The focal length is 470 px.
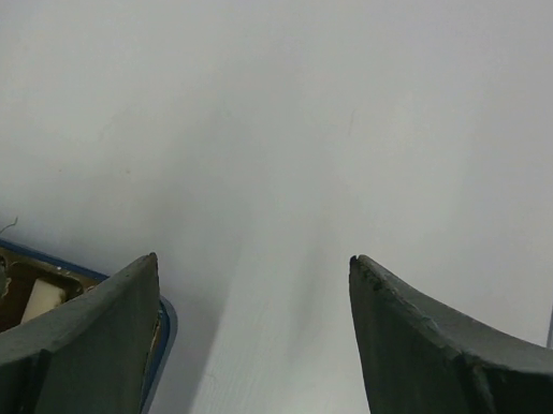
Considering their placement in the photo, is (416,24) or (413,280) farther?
(416,24)

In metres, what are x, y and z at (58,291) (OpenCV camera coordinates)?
(-0.126, 0.049, 0.261)

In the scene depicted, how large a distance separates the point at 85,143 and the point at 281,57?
0.499 feet

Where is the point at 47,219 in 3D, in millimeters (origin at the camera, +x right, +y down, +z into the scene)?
(-148, 8, 294)

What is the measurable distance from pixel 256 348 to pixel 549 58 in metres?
0.32

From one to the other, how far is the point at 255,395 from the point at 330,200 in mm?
136

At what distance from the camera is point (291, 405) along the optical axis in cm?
28.8

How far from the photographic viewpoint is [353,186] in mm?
326

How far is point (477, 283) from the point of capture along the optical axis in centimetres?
32.2

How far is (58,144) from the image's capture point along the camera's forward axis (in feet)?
1.00

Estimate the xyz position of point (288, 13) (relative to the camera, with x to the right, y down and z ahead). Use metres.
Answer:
(0.008, -0.146, 0.350)

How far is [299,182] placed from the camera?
0.32 metres

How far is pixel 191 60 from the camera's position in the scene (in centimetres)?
33.2

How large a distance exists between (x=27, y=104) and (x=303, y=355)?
250 millimetres

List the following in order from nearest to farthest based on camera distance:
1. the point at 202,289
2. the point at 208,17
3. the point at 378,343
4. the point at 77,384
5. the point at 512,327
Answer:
the point at 77,384
the point at 378,343
the point at 202,289
the point at 512,327
the point at 208,17

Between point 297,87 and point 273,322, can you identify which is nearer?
point 273,322

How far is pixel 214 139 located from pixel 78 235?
4.31 inches

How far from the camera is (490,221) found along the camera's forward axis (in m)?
0.33

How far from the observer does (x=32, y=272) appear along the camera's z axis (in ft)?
0.82

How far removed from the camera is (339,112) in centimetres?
33.7

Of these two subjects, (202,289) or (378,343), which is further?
(202,289)

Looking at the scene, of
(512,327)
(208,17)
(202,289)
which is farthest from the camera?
(208,17)

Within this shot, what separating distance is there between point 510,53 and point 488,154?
8.9 cm
